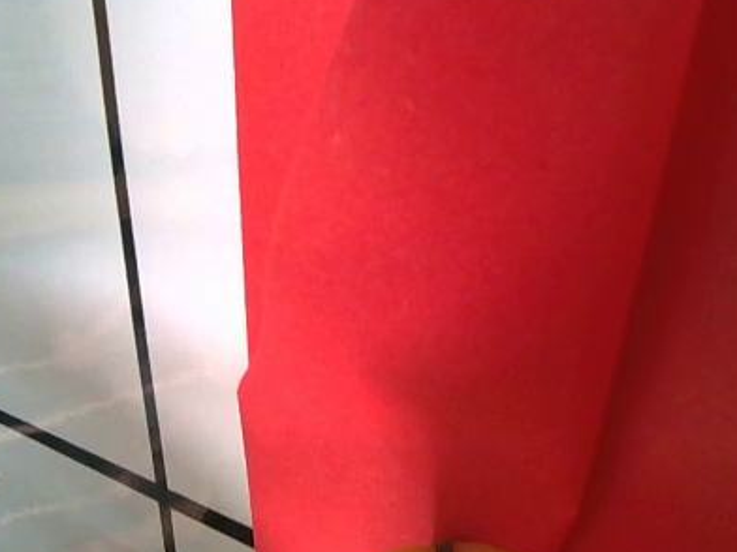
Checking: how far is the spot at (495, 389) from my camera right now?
The depth is 7.7 cm.
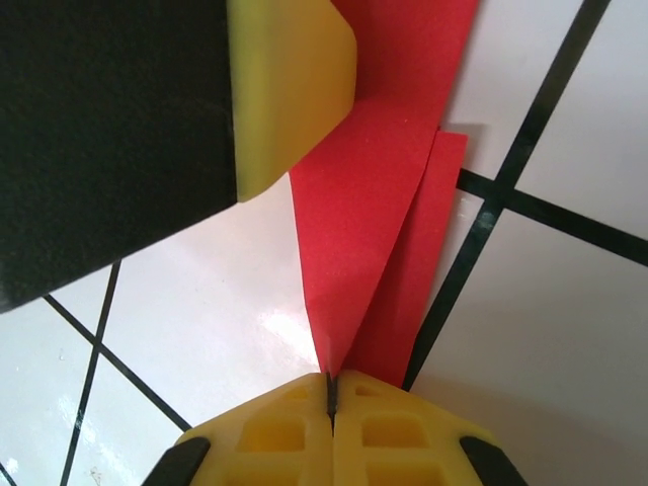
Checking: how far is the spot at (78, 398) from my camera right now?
The depth is 15.3 cm.
